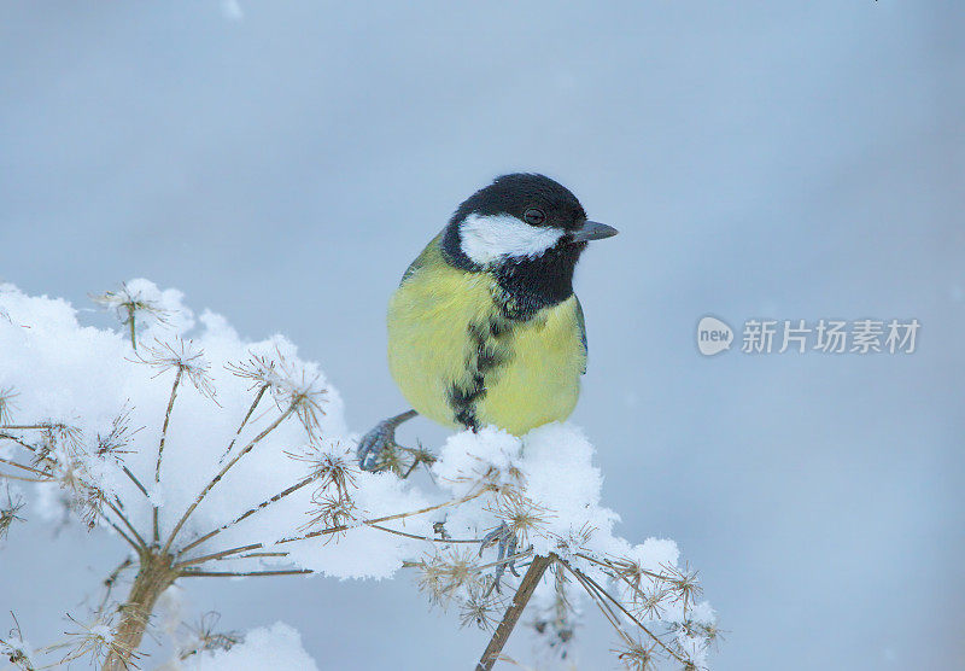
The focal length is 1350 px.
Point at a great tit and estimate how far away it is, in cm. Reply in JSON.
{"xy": [491, 314], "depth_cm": 32.8}
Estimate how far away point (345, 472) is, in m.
0.27
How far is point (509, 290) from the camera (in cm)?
32.9
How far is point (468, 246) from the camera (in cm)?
33.8
